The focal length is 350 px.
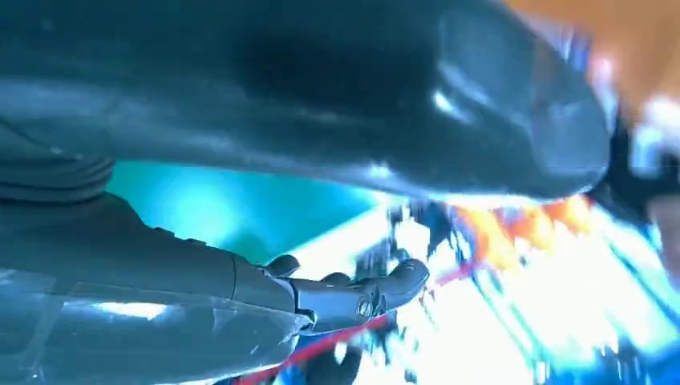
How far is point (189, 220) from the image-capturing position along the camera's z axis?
49.5 cm
